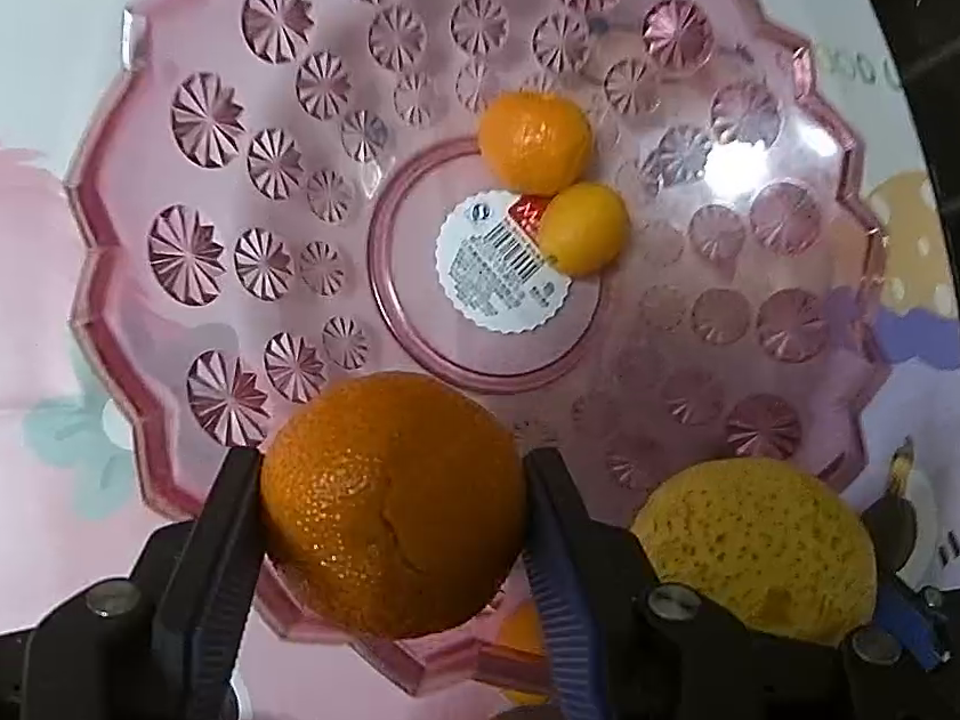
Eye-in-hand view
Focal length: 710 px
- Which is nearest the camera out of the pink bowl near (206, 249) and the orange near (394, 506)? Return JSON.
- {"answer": "orange"}
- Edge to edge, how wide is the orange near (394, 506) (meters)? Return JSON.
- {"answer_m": 0.040}
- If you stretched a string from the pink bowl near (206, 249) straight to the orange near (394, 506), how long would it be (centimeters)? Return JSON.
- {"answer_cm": 12.7}
